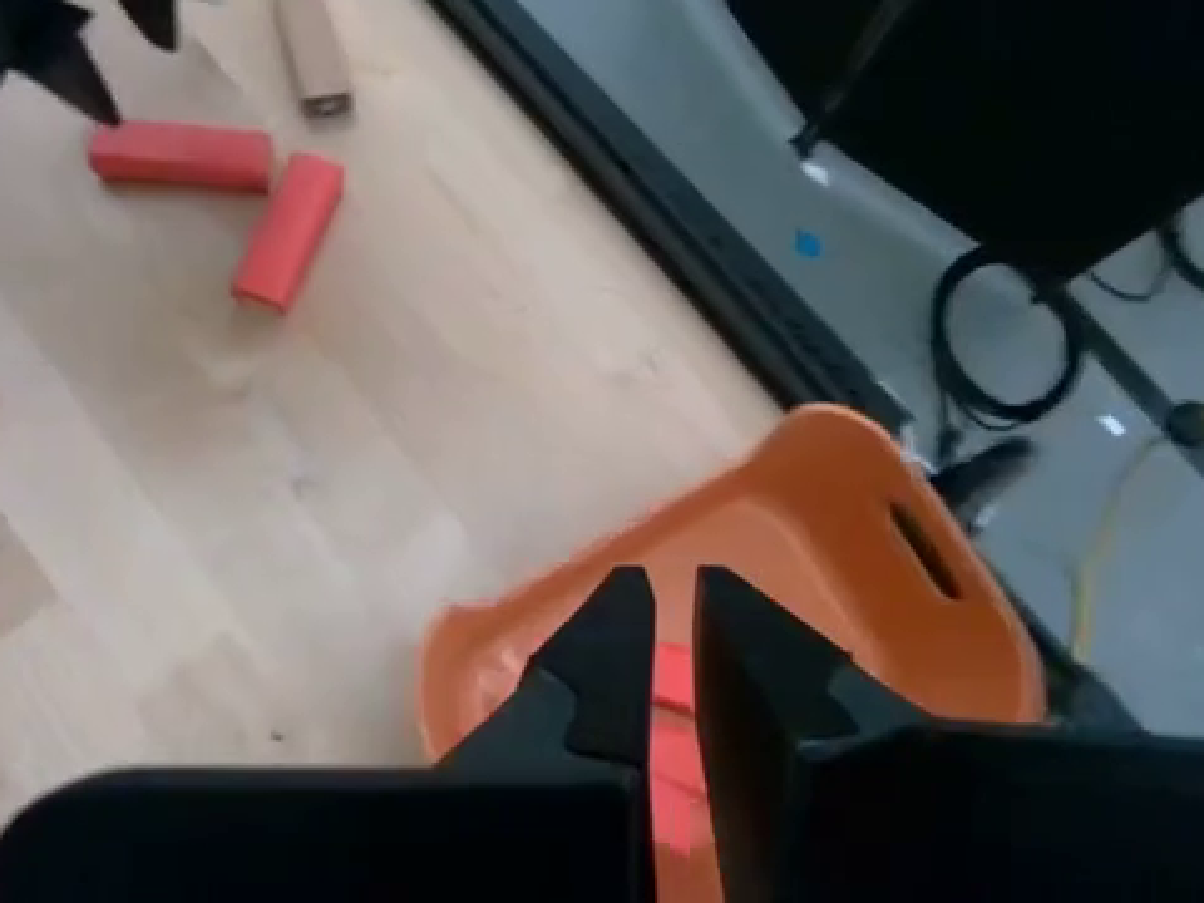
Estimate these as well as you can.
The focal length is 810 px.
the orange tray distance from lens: 36 centimetres
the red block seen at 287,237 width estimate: 3 centimetres
